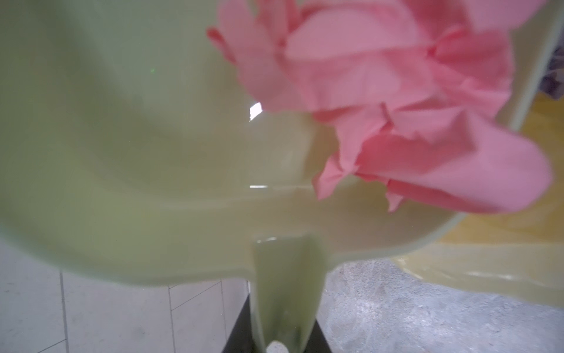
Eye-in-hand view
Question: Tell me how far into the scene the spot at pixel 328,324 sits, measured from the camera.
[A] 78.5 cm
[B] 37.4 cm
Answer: B

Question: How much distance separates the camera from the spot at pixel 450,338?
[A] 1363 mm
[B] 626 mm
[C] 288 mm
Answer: C

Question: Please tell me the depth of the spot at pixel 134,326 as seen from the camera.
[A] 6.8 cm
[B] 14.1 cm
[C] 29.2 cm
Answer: C

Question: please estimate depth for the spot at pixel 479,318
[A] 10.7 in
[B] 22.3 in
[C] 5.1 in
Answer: A

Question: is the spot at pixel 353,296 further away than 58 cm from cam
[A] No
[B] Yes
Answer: A

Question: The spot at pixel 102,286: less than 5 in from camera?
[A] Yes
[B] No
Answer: B

